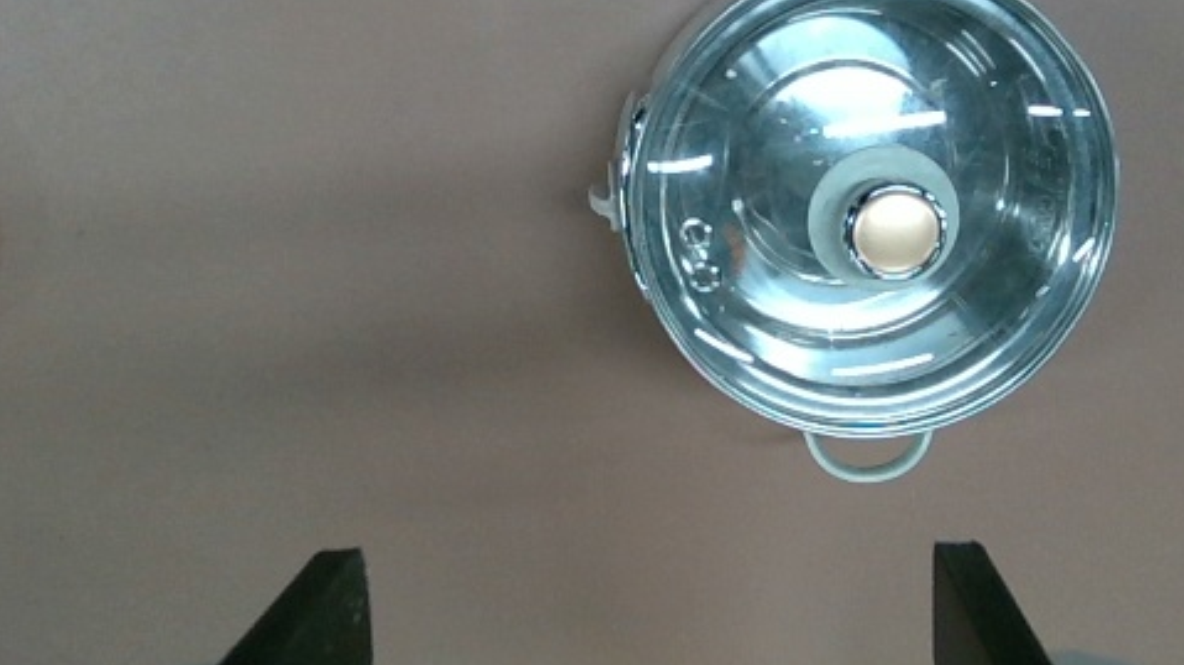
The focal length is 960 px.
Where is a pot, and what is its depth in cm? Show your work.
Position in the image: (861, 191)
Endpoints: (695, 366), (1043, 18)
Apparent span = sqrt((1043 - 695)**2 + (366 - 18)**2) = 492 px
Real span ~ 23.9 cm
Distance = focal length * real span / apparent span = 960 * 23.9 / 492 = 46.6 cm
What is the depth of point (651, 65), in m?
0.584
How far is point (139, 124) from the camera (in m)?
0.582
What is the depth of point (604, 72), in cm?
58.3
